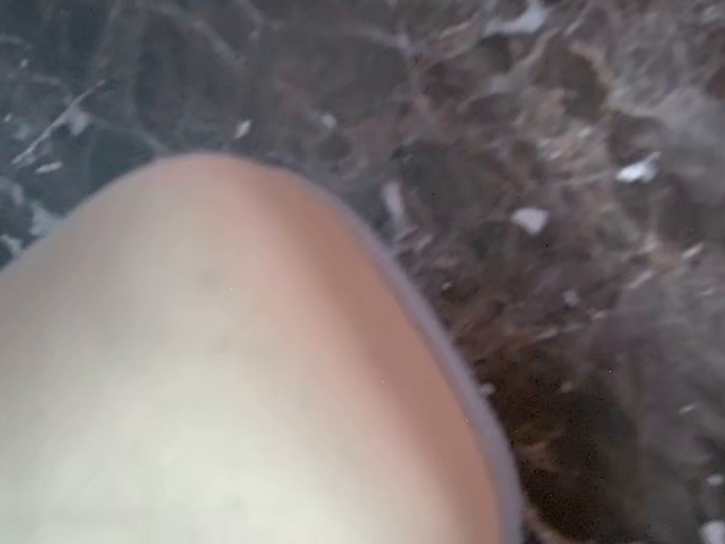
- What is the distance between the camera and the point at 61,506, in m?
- I'd say 0.075 m.
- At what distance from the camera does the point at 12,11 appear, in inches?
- Its depth is about 7.7 in.
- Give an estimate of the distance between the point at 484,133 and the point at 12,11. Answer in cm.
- About 14.6 cm, straight-line.
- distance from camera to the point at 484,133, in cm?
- The camera is 11.7 cm from the point at 484,133.
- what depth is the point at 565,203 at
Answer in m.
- Approximately 0.106 m.
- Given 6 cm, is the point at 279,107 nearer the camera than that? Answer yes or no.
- no
